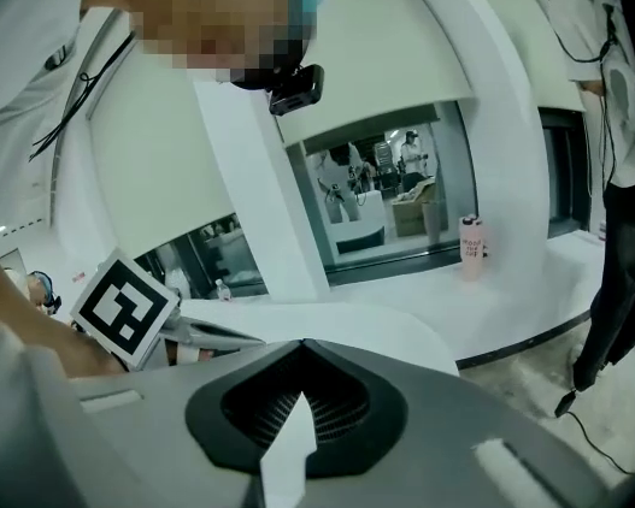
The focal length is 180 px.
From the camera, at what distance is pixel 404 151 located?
0.83 meters

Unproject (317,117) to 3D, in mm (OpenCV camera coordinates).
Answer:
(6, -507, 581)

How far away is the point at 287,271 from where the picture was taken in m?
0.68

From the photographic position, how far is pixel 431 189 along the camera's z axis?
87.8 cm

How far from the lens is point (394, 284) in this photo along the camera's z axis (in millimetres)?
807

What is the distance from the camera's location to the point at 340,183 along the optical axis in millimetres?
959

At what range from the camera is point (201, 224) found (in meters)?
0.84

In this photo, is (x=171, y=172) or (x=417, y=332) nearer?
(x=417, y=332)

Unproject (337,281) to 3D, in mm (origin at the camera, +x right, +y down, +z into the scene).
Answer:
(108, 143, 953)

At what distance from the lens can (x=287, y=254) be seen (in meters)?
0.66

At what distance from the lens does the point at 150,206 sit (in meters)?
0.87

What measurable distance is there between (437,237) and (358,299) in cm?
63.7

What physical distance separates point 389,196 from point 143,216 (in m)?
1.56

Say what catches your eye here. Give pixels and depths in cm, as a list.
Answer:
- pink bottle (474, 244): 56.8 cm

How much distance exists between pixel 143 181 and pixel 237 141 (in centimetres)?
85.5

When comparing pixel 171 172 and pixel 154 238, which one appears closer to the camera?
pixel 171 172

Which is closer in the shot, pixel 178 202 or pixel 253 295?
pixel 178 202

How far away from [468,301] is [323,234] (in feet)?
2.50
